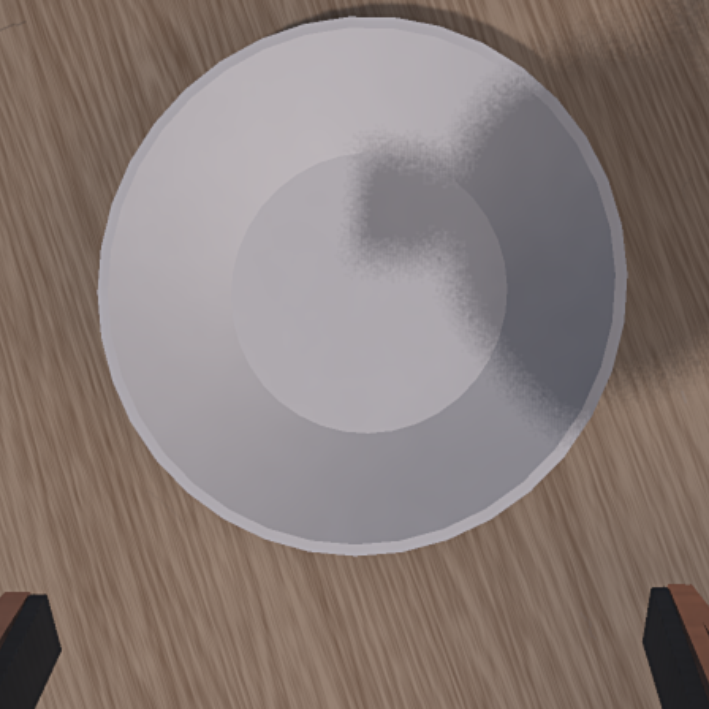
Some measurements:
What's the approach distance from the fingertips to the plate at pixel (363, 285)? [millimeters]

153 millimeters from the fingertips.

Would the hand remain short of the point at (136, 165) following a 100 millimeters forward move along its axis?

Yes.

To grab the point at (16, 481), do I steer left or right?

It's left for the point at (16, 481).

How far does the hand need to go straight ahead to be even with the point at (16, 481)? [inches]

Approx. 5.6 inches.

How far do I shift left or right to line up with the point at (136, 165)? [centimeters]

About 6.9 centimeters to the left.

